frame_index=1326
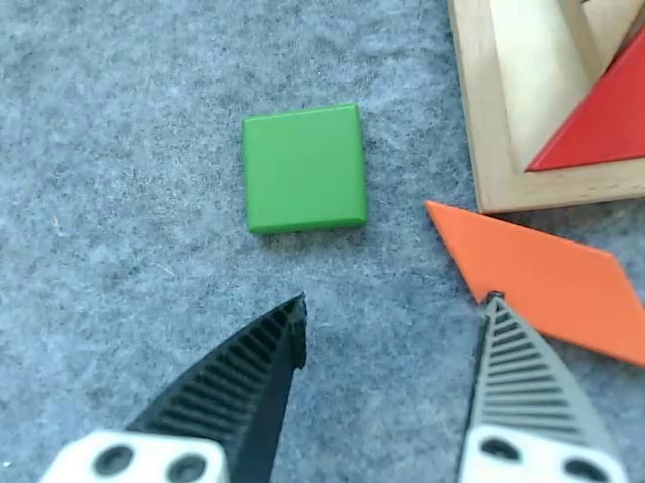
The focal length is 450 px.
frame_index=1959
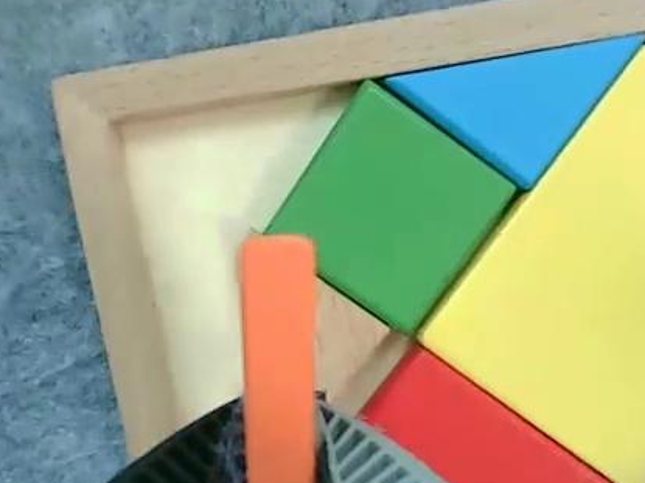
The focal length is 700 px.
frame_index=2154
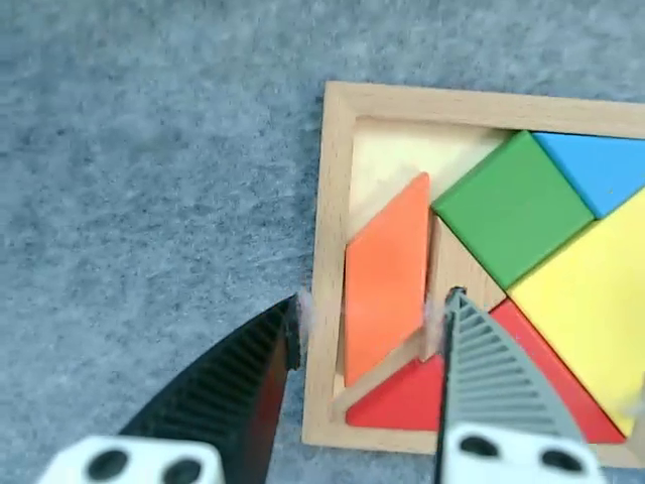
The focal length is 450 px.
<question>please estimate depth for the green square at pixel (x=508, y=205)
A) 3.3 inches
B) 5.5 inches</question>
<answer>B) 5.5 inches</answer>
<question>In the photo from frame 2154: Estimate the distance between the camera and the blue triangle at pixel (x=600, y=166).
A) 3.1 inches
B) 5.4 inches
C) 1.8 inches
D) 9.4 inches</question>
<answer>B) 5.4 inches</answer>
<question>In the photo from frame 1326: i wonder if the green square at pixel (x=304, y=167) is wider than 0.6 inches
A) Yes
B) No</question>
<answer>A) Yes</answer>
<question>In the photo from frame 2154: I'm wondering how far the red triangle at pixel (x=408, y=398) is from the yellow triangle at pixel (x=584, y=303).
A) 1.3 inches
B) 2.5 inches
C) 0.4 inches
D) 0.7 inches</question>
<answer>B) 2.5 inches</answer>
